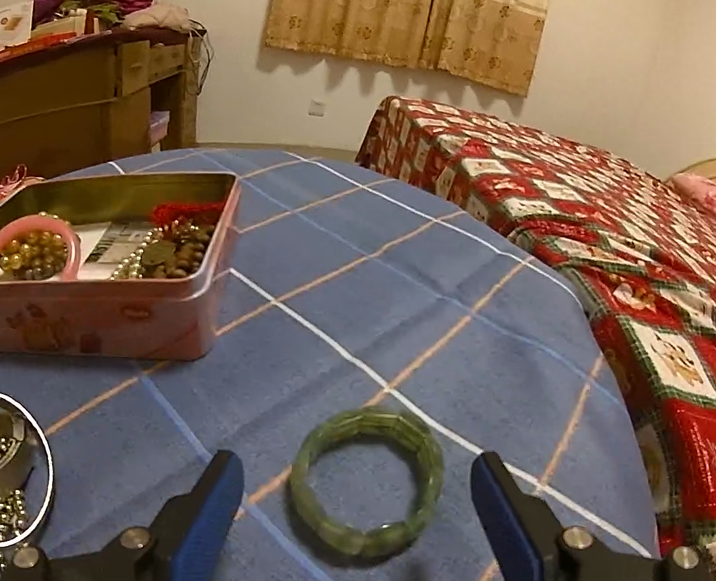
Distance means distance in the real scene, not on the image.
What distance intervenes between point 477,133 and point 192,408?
0.962 meters

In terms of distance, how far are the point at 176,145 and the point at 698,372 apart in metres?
2.145

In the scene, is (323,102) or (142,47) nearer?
(142,47)

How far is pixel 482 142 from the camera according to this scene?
2.727 feet

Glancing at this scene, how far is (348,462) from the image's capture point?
0.527 feet

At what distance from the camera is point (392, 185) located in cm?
42.4

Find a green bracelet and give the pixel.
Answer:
(367, 484)

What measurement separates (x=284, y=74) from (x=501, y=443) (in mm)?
2304

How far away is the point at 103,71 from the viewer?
2.851 feet

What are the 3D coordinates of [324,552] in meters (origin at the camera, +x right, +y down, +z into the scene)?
(-0.012, 0.095, 0.125)

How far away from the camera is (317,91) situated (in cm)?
210.8

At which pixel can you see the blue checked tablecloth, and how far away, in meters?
(430, 314), 0.256 meters

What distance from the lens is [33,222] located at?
21.7 cm

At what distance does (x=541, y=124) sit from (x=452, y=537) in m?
2.738

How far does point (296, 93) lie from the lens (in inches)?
82.61

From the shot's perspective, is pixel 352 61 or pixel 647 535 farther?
pixel 352 61

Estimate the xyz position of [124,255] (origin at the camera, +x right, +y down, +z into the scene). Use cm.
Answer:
(-17.0, -3.1, 26.2)

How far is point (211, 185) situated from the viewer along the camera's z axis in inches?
11.47
